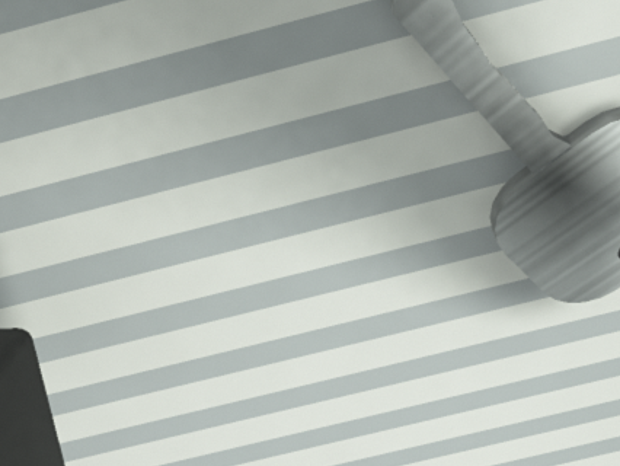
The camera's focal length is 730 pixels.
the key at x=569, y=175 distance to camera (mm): 97
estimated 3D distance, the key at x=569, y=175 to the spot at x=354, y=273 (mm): 34
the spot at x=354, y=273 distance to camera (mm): 109
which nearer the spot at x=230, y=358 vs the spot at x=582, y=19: spot at x=582, y=19
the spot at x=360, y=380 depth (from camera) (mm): 123
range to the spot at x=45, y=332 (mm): 112
